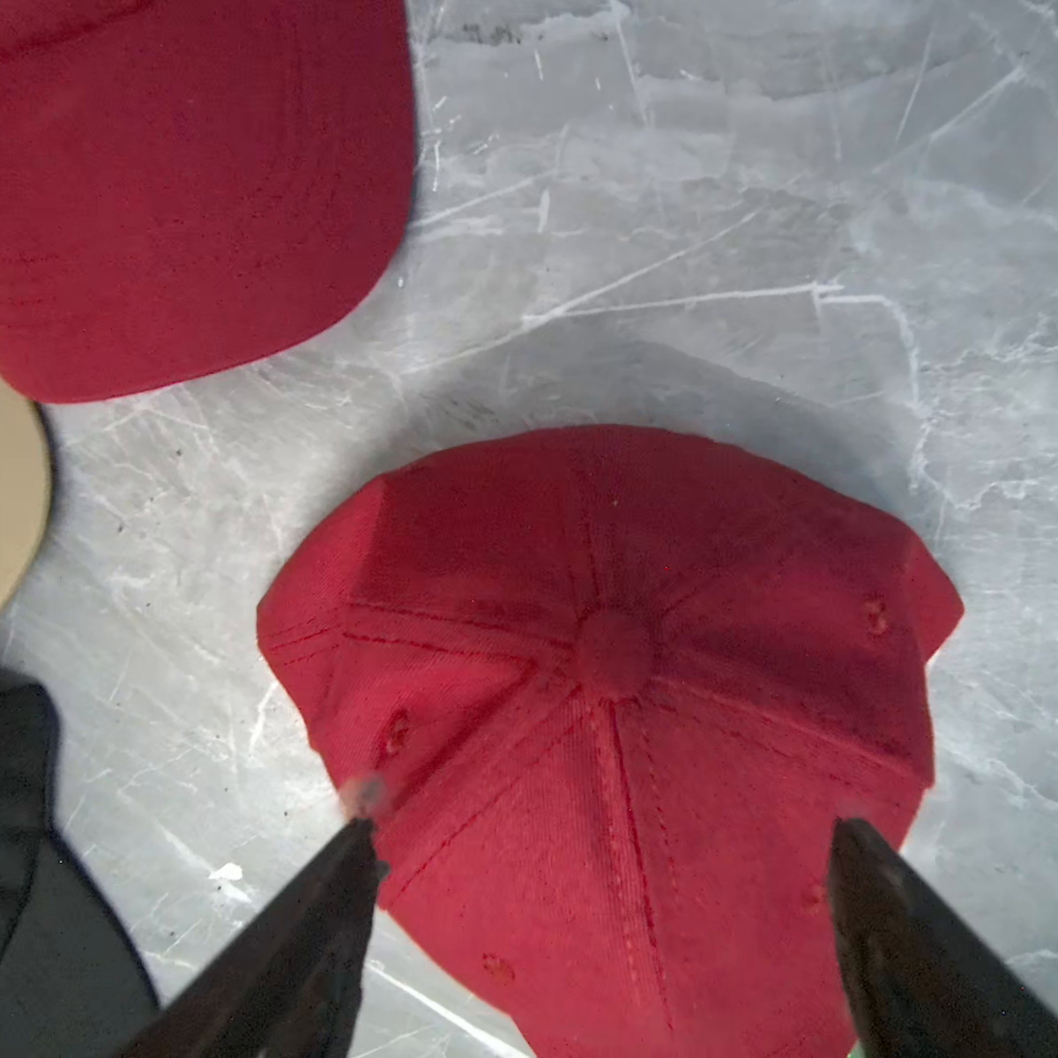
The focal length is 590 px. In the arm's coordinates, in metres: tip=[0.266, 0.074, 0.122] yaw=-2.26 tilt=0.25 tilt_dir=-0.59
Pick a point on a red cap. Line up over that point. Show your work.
Red cap: at (614, 637)
Going straight down, the gripper lands at: (610, 771)
Gap right in the image ≈ 0.000 m
Gap up in the image ≈ 0.023 m
Image right, in the arm's axes = (cos(yaw), sin(yaw)) = (cos(-2.26), sin(-2.26)) = (-0.636, -0.772)
Image up, in the arm's axes = (-sin(yaw), cos(yaw)) = (0.772, -0.636)
Move = gap right × image right + gap up × image up = 0.000 × (-0.636, -0.772) + 0.023 × (0.772, -0.636) = (0.018, -0.015) m
Target = tip + move = (0.266, 0.074) + (0.018, -0.015) = (0.284, 0.059) m
Distance to move = √(0.018² + (-0.015)²) = 0.023 m
Lined up already (within 0.02 m)? 0.023 ≥ 0.02, so no
